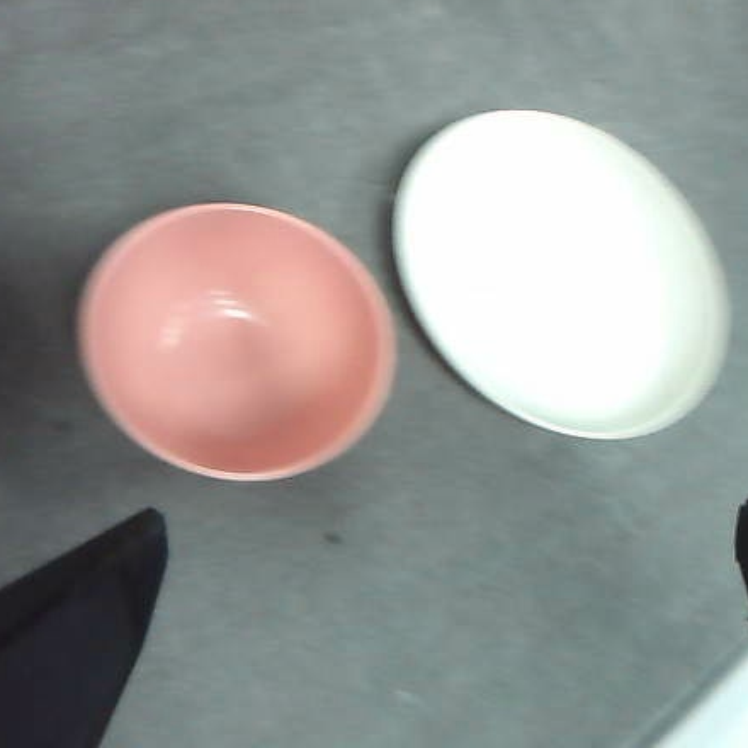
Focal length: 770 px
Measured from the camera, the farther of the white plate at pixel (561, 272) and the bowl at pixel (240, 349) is the white plate.
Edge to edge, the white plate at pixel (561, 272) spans 8.2 inches.
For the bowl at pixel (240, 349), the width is 5.1 inches.
